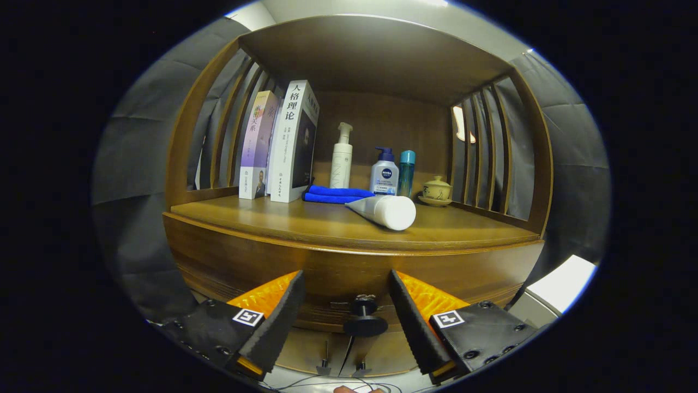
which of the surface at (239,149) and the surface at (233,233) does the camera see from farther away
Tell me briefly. That would be the surface at (239,149).
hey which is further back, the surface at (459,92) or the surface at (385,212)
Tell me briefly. Farther: the surface at (459,92)
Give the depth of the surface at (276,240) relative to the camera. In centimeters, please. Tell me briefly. I'd estimate 14.1 centimetres.
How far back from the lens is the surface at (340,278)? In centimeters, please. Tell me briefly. The surface at (340,278) sits about 14.1 centimetres away.
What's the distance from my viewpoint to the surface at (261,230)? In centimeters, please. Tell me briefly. The camera is 14.3 centimetres from the surface at (261,230).
